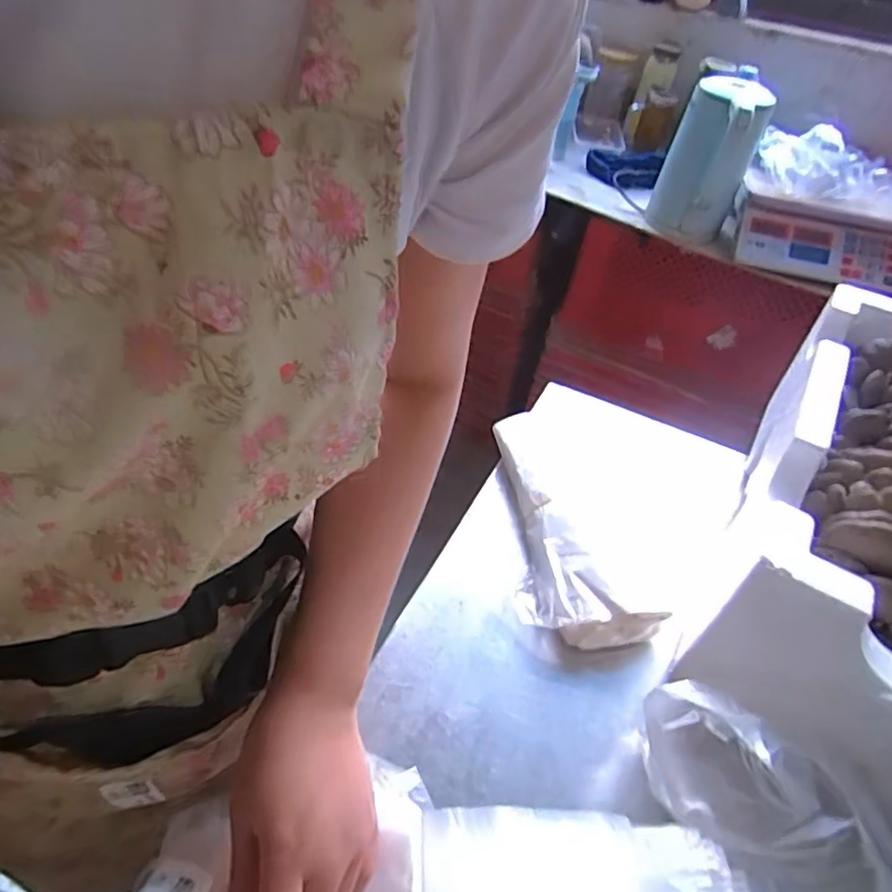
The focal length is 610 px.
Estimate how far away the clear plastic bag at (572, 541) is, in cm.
54.3
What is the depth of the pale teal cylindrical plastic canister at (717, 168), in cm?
103.6
